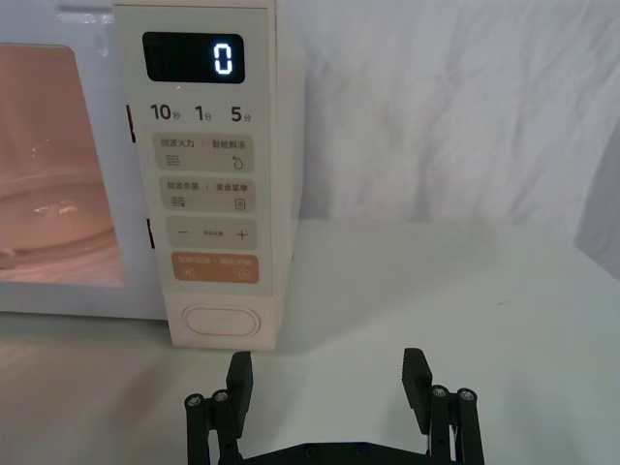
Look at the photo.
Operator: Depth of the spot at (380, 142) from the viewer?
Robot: Depth: 570 mm.
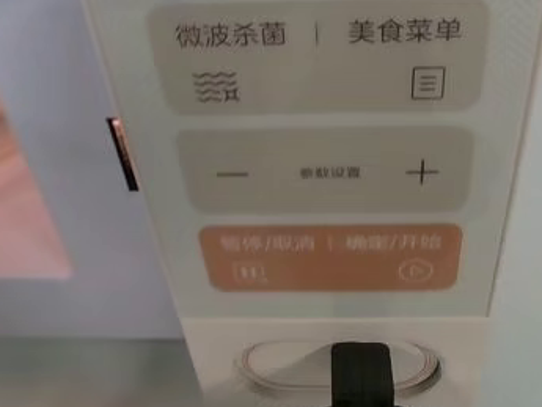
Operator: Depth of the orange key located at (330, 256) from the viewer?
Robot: Depth: 143 mm.
